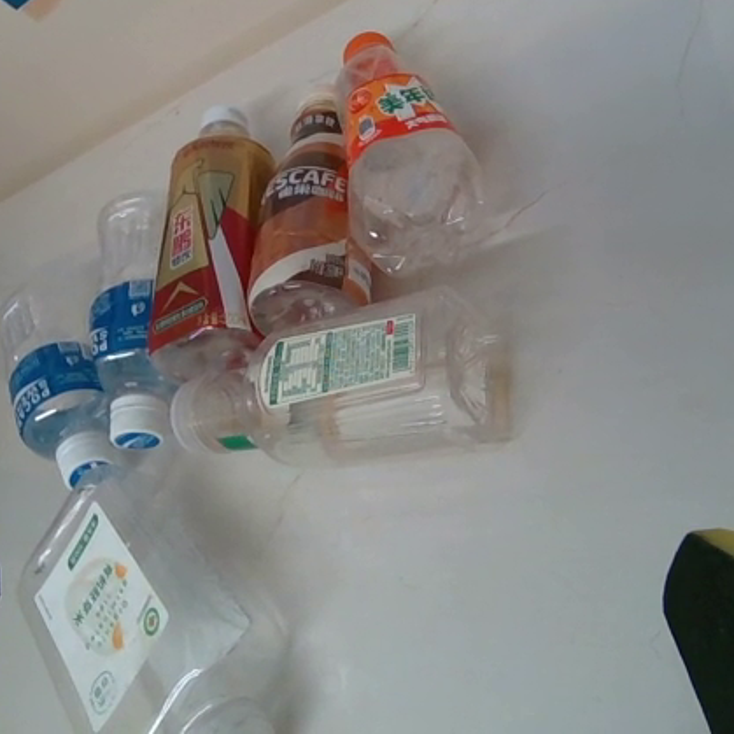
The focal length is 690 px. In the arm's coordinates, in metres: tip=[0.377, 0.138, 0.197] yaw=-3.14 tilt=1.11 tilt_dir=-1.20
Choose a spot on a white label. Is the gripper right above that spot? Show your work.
White label: pixel (345, 358)
Going straight down, the gripper lands at: (663, 646)
Error right in the picture ~ -0.083 m
Error up in the picture ~ 0.104 m
Picture right, in the arm's axes = (cos(yaw), sin(yaw)) = (cos(-3.14), sin(-3.14)) = (-1.000, -0.002)
Picture up, in the arm's axes = (-sin(yaw), cos(yaw)) = (0.002, -1.000)
Move = error right * picture right + error up * picture up = -0.083 * (-1.000, -0.002) + 0.104 * (0.002, -1.000) = (0.083, -0.104) m
Target = tip + move = (0.377, 0.138) + (0.083, -0.104) = (0.460, 0.034) m
Length of the move = sqrt(0.083**2 + (-0.104)**2) = 0.133 m
Lined up (within 0.02 m)? 0.133 >= 0.02, so no
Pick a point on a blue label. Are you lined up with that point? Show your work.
Blue label: pixel (123, 309)
Going straight down, the gripper lands at: (663, 646)
Error right in the picture ~ -0.234 m
Error up in the picture ~ 0.177 m
Picture right, in the arm's axes = (cos(yaw), sin(yaw)) = (cos(-3.14), sin(-3.14)) = (-1.000, -0.002)
Picture up, in the arm's axes = (-sin(yaw), cos(yaw)) = (0.002, -1.000)
Move = error right * picture right + error up * picture up = -0.234 * (-1.000, -0.002) + 0.177 * (0.002, -1.000) = (0.234, -0.177) m
Target = tip + move = (0.377, 0.138) + (0.234, -0.177) = (0.611, -0.039) m
Length of the move = sqrt(0.234**2 + (-0.177)**2) = 0.293 m
Lined up (within 0.02 m)? 0.293 >= 0.02, so no
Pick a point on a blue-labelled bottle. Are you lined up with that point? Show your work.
Blue-labelled bottle: pixel (132, 221)
Going straight down, the gripper lands at: (663, 646)
Error right in the picture ~ -0.251 m
Error up in the picture ~ 0.251 m
Picture right, in the arm's axes = (cos(yaw), sin(yaw)) = (cos(-3.14), sin(-3.14)) = (-1.000, -0.002)
Picture up, in the arm's axes = (-sin(yaw), cos(yaw)) = (0.002, -1.000)
Move = error right * picture right + error up * picture up = -0.251 * (-1.000, -0.002) + 0.251 * (0.002, -1.000) = (0.252, -0.250) m
Target = tip + move = (0.377, 0.138) + (0.252, -0.250) = (0.629, -0.112) m
Length of the move = sqrt(0.252**2 + (-0.250)**2) = 0.355 m
Lined up (within 0.02 m)? 0.355 >= 0.02, so no
